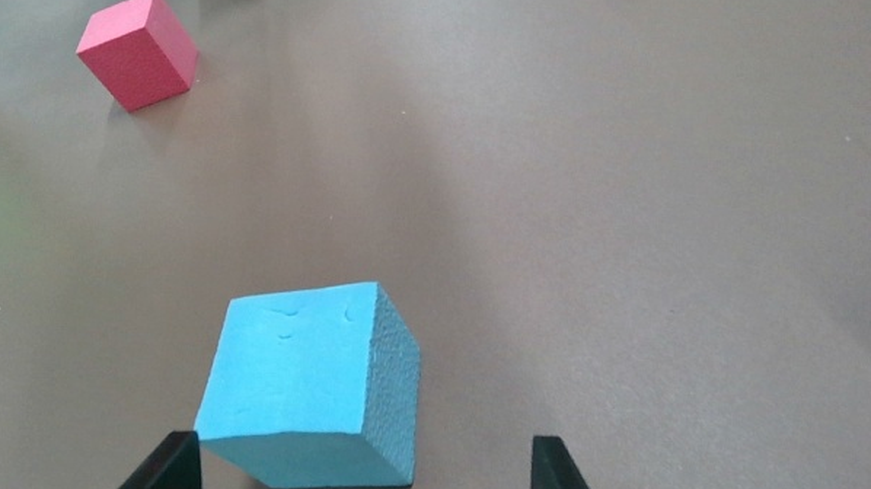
[request] How far off is the resting block seen at (309, 406) from the fingertips in each gripper direction?
a) 22 mm to the right / 3 mm up / 23 mm forward
b) 22 mm to the left / 3 mm up / 23 mm forward
[reply] b
